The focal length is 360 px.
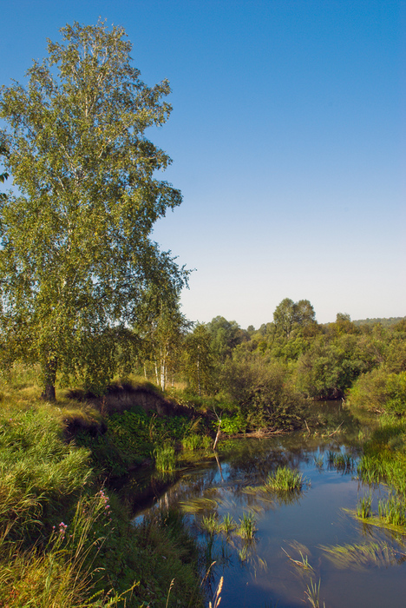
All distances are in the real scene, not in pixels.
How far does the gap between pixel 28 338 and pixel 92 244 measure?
3674mm

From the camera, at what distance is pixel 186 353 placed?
85.9 ft

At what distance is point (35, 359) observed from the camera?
11312 millimetres

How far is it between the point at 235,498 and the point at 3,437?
750 centimetres

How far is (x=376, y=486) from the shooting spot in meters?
11.7

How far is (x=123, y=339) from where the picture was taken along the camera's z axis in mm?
13914

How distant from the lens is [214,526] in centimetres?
874

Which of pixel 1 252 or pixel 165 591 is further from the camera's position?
pixel 1 252

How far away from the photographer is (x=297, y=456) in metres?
16.6

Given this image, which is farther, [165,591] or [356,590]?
[356,590]

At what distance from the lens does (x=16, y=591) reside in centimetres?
338

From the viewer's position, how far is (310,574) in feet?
22.8

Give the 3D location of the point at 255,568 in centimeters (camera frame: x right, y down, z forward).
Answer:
(105, 531, 717)

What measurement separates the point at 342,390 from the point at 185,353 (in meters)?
22.4

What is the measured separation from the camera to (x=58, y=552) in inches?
165

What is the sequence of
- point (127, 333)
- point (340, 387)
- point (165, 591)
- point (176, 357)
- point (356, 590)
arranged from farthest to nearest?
point (340, 387) → point (176, 357) → point (127, 333) → point (356, 590) → point (165, 591)

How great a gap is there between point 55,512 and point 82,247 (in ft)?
27.3

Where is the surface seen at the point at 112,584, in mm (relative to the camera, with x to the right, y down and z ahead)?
(-1099, 3403, 4328)

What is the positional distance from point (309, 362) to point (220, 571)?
114 feet

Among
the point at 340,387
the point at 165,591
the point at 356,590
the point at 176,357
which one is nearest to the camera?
the point at 165,591

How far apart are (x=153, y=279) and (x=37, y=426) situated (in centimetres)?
746

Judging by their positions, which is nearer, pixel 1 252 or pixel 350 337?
pixel 1 252

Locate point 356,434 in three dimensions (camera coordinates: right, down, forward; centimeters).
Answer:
(876, 747, 2042)
